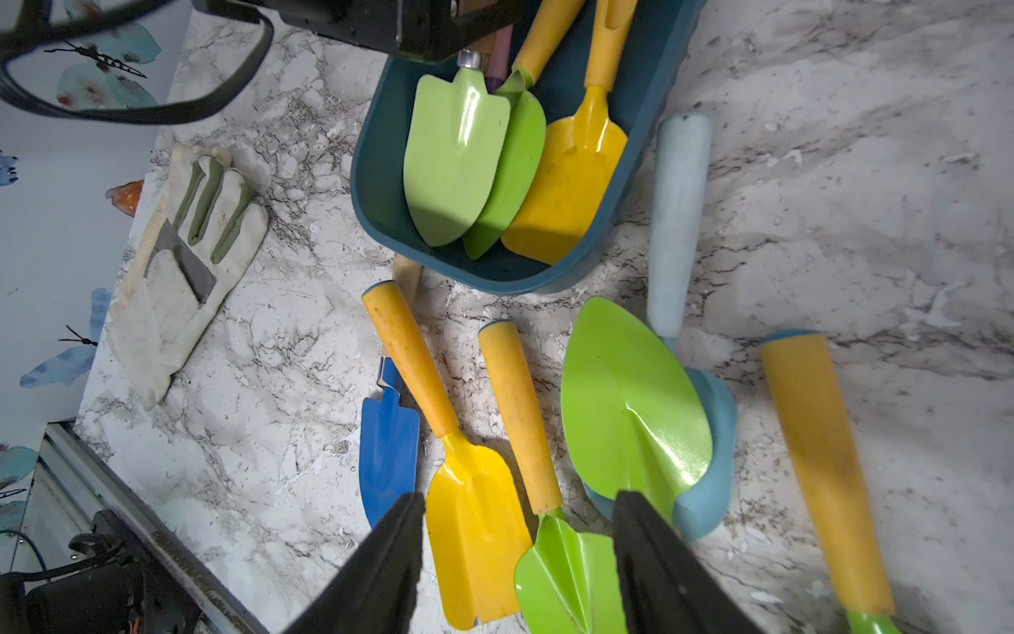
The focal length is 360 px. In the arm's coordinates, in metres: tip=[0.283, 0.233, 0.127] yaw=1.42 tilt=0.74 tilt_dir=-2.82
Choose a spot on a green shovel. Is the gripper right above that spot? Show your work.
Green shovel: at (519, 411)
Spot straight below the gripper: (586, 450)
Gap right in the image ≈ -0.035 m
Gap up in the image ≈ 0.019 m
Image right, in the arm's axes = (cos(yaw), sin(yaw)) = (cos(1.42), sin(1.42)) = (0.150, 0.989)
Image up, in the arm's axes = (-sin(yaw), cos(yaw)) = (-0.989, 0.150)
Move = gap right × image right + gap up × image up = -0.035 × (0.150, 0.989) + 0.019 × (-0.989, 0.150) = (-0.024, -0.032) m
New position = tip + move = (0.283, 0.233) + (-0.024, -0.032) = (0.259, 0.201) m
Length of the move = √((-0.024)² + (-0.032)²) = 0.040 m
Lined up (within 0.02 m)? 0.040 ≥ 0.02, so no
